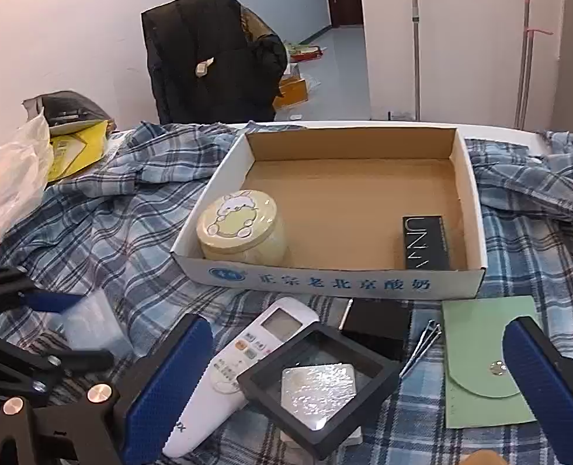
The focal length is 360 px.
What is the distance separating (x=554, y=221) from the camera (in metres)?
0.258

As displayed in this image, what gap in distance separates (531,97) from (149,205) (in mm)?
1662

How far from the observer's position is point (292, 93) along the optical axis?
227.1 centimetres

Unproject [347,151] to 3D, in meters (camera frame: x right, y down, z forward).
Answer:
(0.065, -0.087, 0.379)

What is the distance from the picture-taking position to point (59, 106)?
23.51 inches

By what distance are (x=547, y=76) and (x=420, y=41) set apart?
2.035ft

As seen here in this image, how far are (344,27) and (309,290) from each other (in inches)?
176.45

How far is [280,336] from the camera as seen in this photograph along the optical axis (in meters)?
0.237

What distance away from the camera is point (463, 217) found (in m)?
0.286

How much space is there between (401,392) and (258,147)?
0.303 metres

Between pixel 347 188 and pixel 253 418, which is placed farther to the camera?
pixel 347 188

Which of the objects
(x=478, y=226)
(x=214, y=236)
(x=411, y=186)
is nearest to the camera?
(x=478, y=226)

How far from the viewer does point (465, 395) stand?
0.185 metres

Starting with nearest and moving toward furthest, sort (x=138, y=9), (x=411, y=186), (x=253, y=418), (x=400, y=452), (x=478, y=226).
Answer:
(x=400, y=452) < (x=253, y=418) < (x=478, y=226) < (x=411, y=186) < (x=138, y=9)

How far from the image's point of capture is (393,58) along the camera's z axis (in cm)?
152.4

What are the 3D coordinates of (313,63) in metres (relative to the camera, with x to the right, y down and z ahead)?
(0.201, -1.511, 2.962)

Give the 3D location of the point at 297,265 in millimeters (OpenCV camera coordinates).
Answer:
(8, 27, 298)

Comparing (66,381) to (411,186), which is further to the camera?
(411,186)

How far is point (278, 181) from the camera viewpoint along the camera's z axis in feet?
1.261

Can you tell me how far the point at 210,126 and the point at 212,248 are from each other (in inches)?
12.27

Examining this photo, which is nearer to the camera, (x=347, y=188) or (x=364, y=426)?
(x=364, y=426)

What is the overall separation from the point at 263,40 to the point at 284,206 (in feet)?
4.207

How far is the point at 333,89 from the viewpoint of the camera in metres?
2.401
